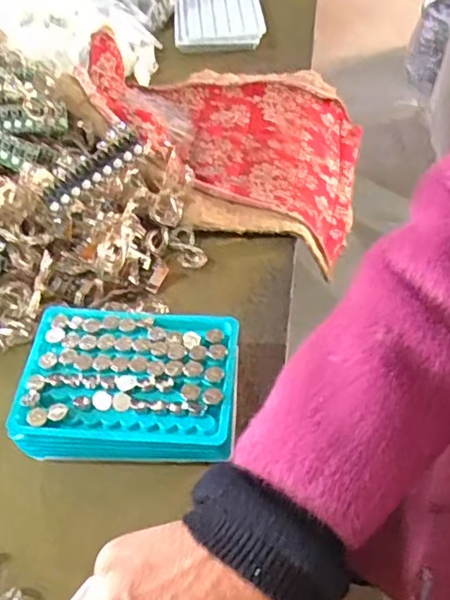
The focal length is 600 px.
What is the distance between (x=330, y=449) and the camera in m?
0.252

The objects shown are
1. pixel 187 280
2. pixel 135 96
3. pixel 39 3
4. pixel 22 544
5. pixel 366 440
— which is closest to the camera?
pixel 366 440

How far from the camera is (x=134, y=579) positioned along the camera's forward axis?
0.773 ft

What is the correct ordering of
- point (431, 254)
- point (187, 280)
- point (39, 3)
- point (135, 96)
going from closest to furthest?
point (431, 254) < point (187, 280) < point (135, 96) < point (39, 3)

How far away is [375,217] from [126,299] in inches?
44.73

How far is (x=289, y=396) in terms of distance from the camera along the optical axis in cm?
28.0

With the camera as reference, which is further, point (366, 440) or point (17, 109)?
point (17, 109)

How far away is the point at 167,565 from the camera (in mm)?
240

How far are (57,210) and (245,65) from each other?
35.4cm

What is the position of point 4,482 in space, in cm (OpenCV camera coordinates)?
(-14.0, 11.7, 38.6)

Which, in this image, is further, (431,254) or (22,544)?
(22,544)

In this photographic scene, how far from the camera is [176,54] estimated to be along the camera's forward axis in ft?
2.345

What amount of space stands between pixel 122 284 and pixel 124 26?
36.6cm

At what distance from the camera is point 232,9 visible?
2.472ft

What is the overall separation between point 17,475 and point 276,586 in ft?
0.726

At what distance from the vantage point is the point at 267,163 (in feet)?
1.880

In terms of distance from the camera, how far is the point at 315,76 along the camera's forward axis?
64.9 centimetres

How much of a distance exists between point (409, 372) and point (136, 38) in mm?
573

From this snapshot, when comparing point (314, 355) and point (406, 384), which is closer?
point (406, 384)

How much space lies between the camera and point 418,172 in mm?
1618

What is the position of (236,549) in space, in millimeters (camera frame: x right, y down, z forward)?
(5, 102, 239)

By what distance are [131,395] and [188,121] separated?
1.122 ft

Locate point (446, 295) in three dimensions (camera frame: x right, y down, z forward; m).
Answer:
(0.103, -0.002, 0.276)
